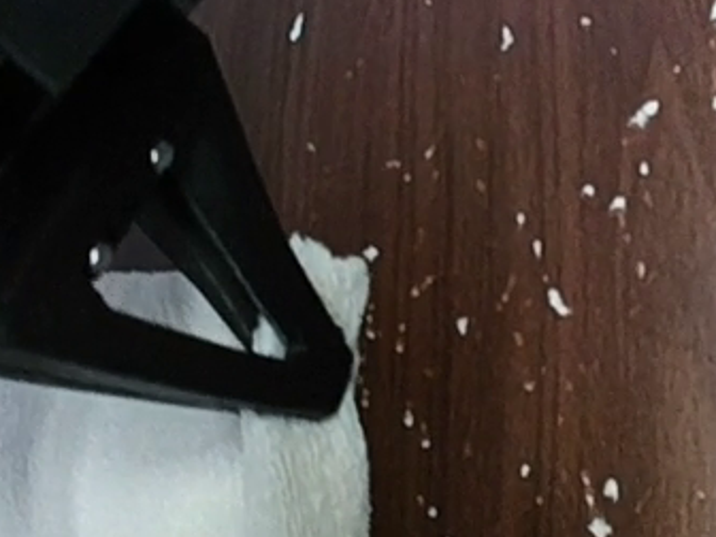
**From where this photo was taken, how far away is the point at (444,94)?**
about 0.172m

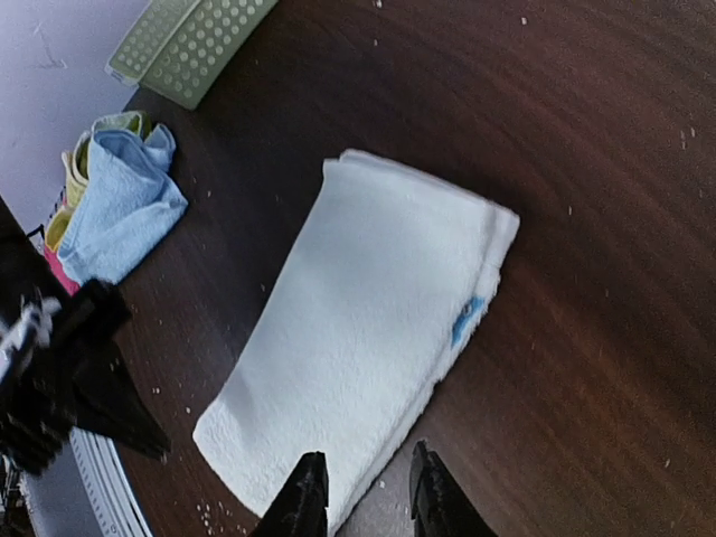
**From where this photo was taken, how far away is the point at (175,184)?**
about 0.361m

